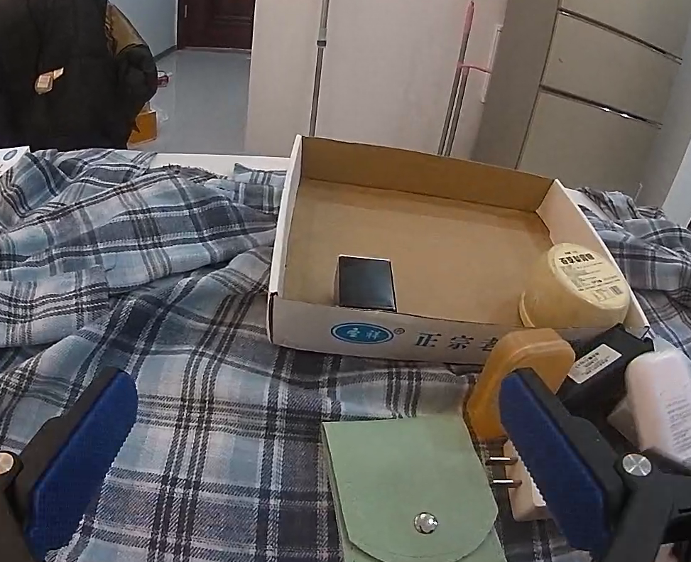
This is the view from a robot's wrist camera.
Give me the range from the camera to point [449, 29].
141.6 centimetres.

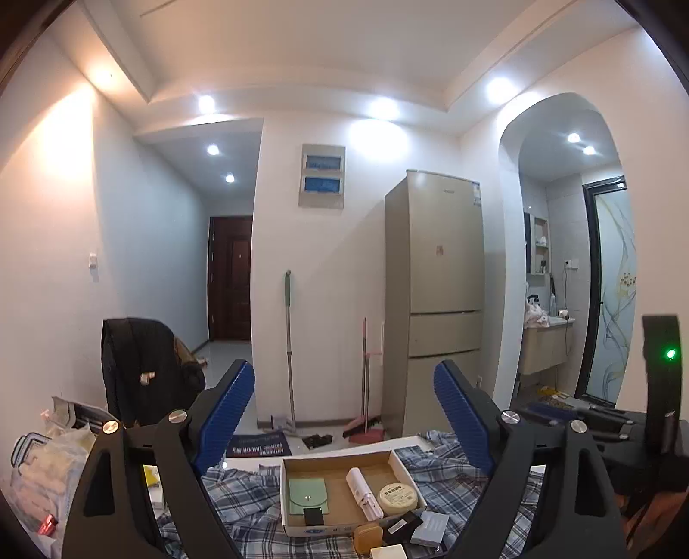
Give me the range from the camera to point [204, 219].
385.5 centimetres.

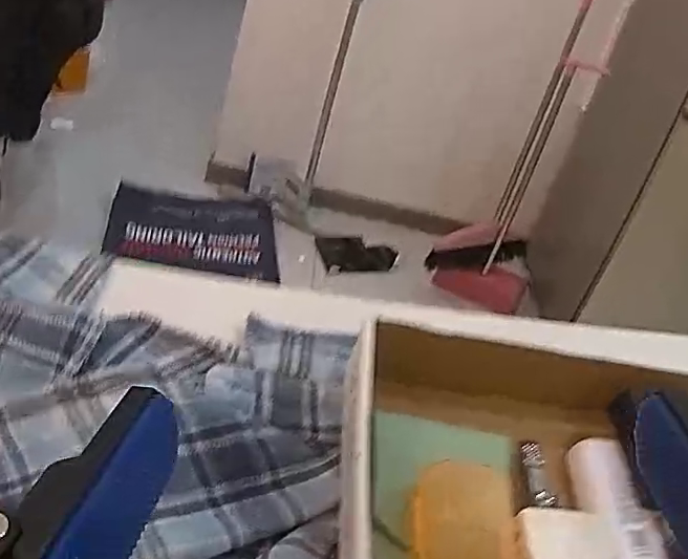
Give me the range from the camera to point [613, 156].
140.9 centimetres.

